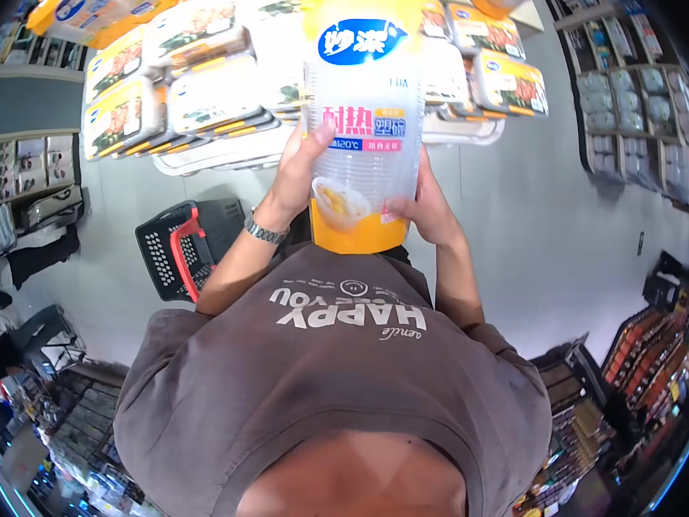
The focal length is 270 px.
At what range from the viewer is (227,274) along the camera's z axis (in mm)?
344

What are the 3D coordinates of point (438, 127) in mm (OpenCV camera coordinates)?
(253, -350, 614)

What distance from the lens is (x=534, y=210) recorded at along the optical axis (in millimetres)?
1884

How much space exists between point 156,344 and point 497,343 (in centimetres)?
44.9

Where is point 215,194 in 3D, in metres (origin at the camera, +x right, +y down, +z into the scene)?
(-0.811, -0.412, 1.499)

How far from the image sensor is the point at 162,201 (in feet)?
5.435

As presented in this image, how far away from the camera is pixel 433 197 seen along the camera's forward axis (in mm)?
284

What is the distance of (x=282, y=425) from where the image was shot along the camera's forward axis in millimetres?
142

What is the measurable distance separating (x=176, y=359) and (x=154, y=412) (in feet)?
0.191

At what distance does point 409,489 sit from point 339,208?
0.247 metres

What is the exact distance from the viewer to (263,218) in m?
0.298

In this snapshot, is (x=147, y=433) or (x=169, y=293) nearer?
(x=147, y=433)

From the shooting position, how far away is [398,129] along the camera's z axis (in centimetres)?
21.0

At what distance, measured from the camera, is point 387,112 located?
0.649 ft

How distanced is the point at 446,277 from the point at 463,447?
26.3 centimetres

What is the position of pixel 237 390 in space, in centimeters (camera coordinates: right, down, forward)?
(-7.7, 9.6, 16.3)

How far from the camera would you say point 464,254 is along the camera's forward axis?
1.069ft

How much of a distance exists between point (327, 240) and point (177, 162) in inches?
24.44

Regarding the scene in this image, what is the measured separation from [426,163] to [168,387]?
1.129 feet
